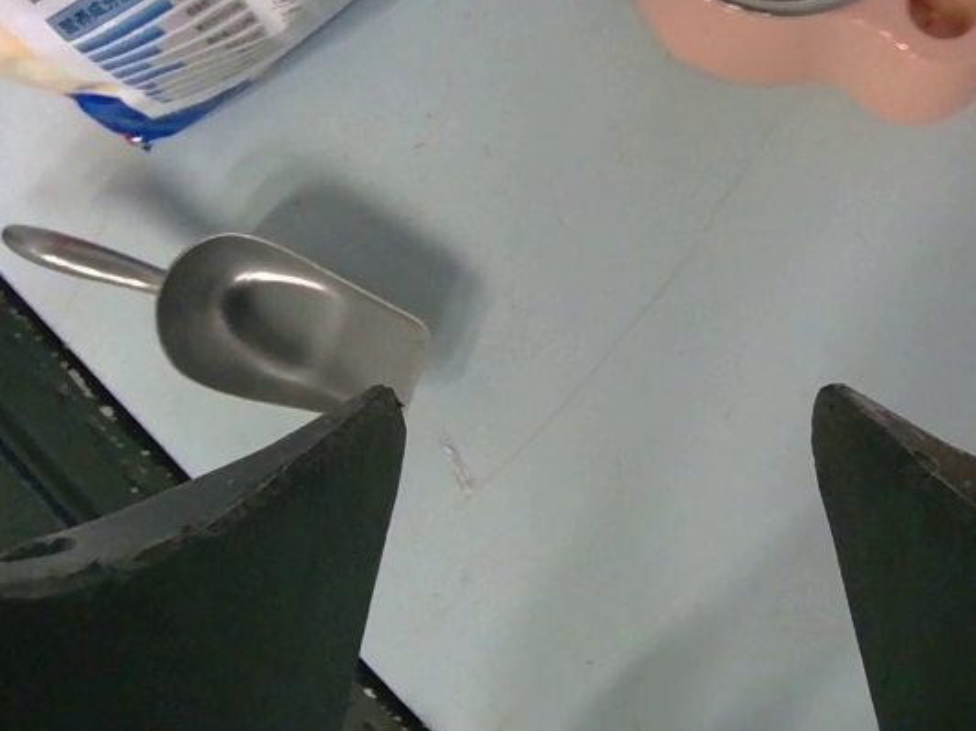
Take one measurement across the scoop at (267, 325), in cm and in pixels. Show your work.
Actual span: about 21.9 cm
Endpoints: (26, 225), (414, 387)
Apparent span = sqrt((414 - 26)^2 + (387 - 225)^2) = 420 px
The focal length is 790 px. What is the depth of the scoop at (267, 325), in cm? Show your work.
Distance = focal length * actual span / apparent span = 790 * 21.9 / 420 = 41.2 cm
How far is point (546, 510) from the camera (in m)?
0.415
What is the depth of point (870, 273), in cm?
40.4
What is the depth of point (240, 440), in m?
0.430
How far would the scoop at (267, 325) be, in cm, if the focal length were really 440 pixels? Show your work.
Distance = focal length * actual span / apparent span = 440 * 21.9 / 420 = 22.9 cm
